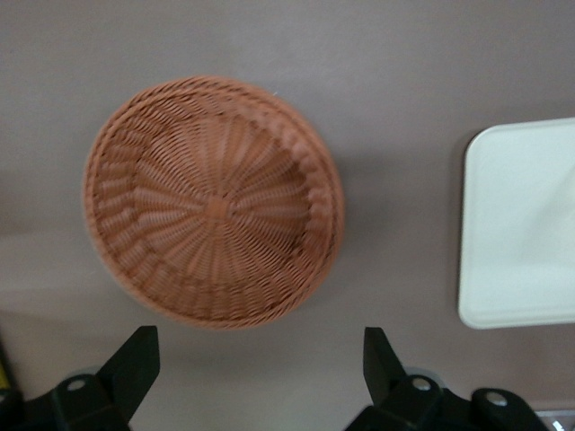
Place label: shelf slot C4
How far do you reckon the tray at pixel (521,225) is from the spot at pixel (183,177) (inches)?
I'd say 16.6 in.
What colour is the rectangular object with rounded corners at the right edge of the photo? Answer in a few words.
White, slightly greenish
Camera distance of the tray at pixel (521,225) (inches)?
Somewhere near 17.0 in.
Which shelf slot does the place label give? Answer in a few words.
Slot C4
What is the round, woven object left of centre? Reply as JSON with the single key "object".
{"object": "basket"}
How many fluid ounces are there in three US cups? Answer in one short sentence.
Three US cups hold 24 US fluid ounces.
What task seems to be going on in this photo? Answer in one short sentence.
A gripper seems to be getting ready to handle items on a tabletop, though it isn't holding anything yet.
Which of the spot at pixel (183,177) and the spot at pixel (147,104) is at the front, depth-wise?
The spot at pixel (147,104) is closest.
